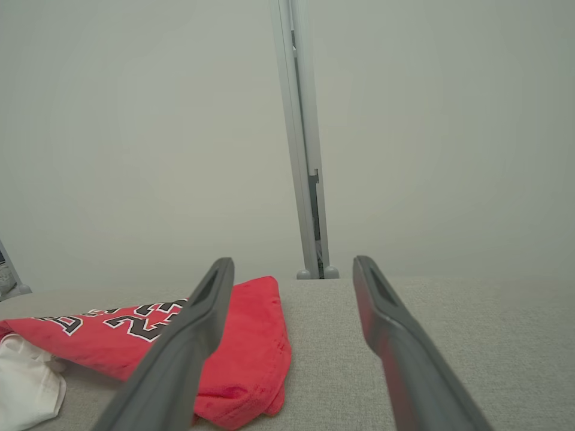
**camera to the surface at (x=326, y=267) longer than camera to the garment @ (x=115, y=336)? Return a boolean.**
true

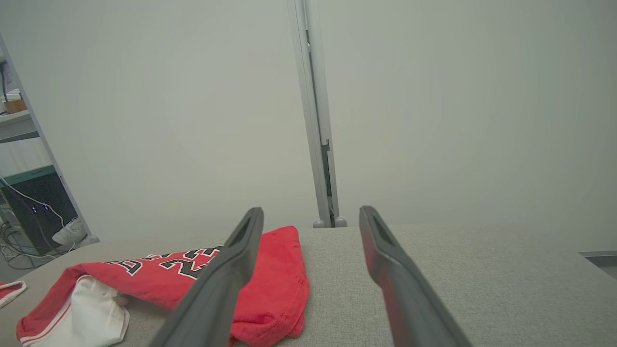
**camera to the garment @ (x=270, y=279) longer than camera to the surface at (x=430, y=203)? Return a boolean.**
false

